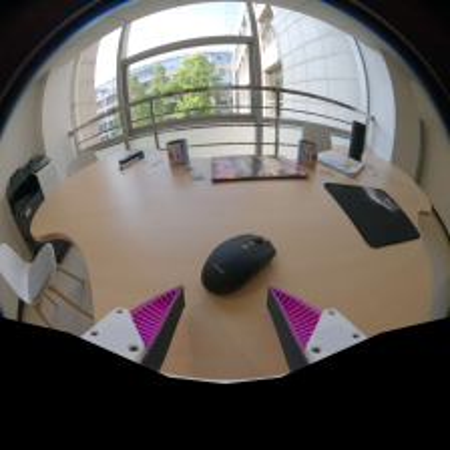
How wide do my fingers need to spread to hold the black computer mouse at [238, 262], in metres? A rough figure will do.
0.05 metres

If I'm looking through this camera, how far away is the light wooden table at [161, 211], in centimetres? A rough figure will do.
35 centimetres

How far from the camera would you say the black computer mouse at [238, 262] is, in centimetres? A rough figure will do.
20 centimetres

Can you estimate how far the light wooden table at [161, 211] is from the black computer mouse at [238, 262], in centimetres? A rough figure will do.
22 centimetres

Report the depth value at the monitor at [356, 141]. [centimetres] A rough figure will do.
60 centimetres

